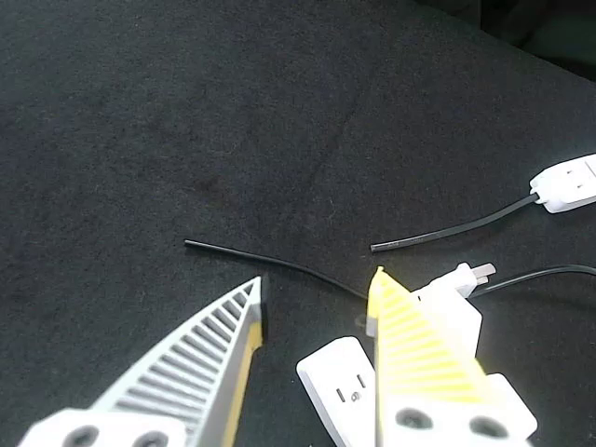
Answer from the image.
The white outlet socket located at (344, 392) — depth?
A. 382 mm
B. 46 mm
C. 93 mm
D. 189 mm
D
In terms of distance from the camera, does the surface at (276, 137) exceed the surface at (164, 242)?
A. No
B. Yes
B
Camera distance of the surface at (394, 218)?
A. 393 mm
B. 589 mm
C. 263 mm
C
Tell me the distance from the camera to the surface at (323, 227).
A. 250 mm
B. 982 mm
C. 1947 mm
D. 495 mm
A
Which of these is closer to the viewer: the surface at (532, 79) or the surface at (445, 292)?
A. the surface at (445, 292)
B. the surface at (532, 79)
A
